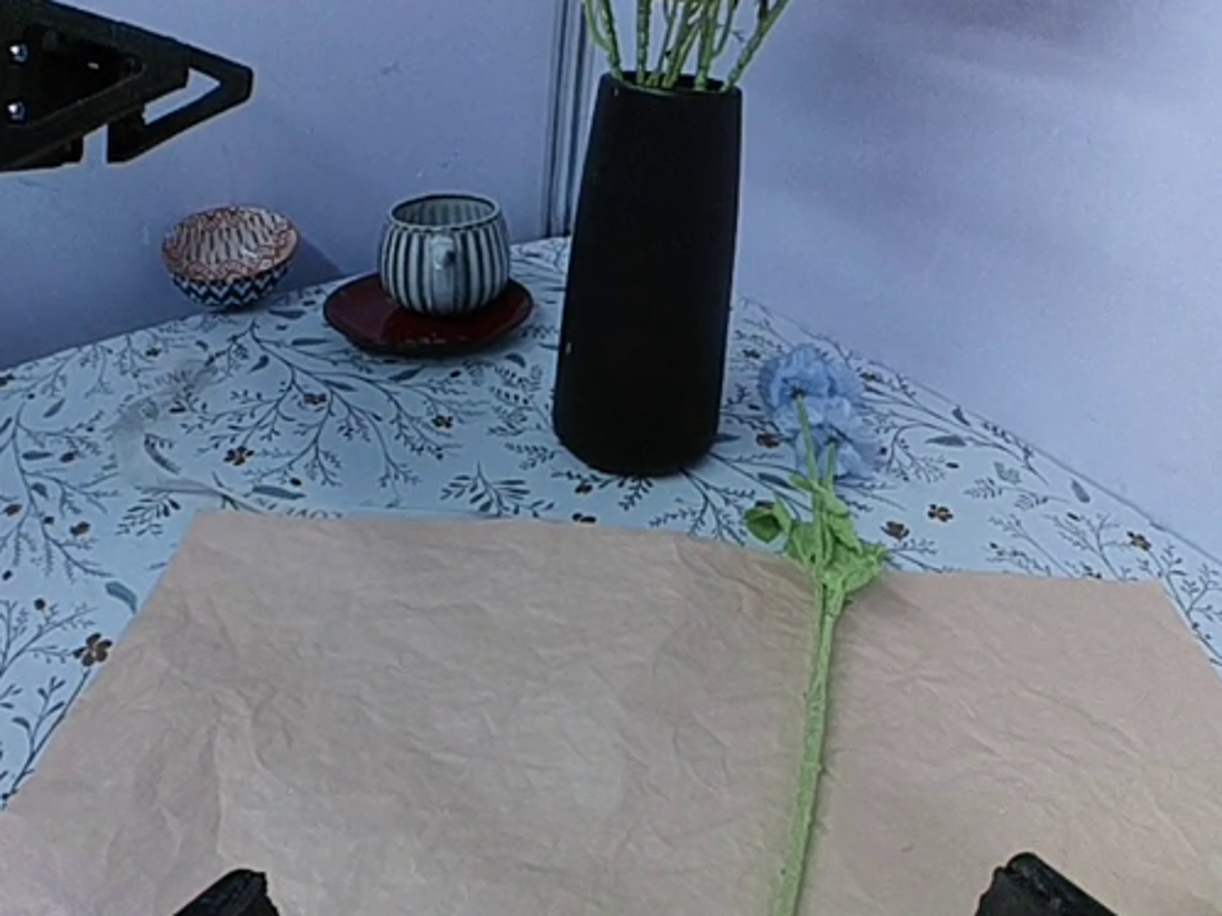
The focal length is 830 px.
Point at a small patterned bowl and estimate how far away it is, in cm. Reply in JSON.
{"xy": [228, 255], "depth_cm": 62.3}
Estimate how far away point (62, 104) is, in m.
0.232
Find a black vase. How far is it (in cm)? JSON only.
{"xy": [647, 309], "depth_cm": 41.3}
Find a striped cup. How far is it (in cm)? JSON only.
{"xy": [446, 241], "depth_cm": 55.4}
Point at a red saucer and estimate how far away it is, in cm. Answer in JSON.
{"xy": [358, 309], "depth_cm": 59.8}
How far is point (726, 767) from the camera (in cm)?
30.8
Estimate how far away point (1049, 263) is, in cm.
49.7
